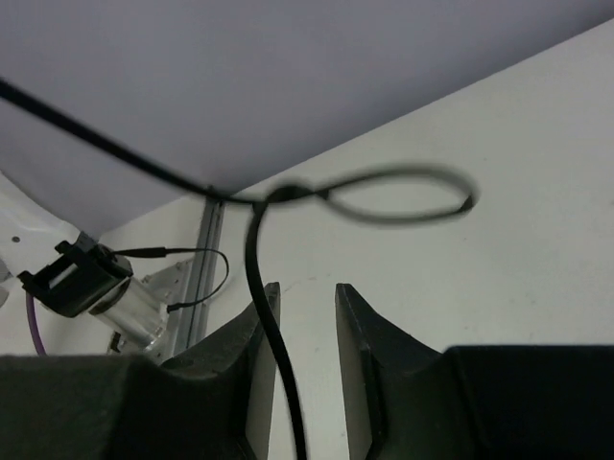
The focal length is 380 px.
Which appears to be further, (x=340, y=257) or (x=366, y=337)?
(x=340, y=257)

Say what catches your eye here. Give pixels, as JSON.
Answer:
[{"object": "cable", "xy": [253, 268]}]

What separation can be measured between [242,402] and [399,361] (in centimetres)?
3.1

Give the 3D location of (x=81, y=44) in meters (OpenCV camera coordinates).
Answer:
(-0.331, -0.270, 0.534)

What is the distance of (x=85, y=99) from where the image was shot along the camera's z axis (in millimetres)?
587

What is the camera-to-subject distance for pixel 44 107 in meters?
0.582

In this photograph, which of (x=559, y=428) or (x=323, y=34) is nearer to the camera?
(x=559, y=428)

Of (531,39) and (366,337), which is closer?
(366,337)

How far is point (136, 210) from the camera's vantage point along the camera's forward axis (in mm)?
745

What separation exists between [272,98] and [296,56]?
0.249ft

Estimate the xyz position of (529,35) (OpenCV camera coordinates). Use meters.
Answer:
(0.333, -0.302, 0.571)

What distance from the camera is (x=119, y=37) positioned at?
533 mm

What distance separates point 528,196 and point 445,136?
16.2 cm

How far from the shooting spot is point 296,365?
376mm

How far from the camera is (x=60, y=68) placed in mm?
554

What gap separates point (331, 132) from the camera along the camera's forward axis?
65.2 centimetres

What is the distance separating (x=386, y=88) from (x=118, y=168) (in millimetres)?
490

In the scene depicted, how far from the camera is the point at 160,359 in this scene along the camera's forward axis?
453mm
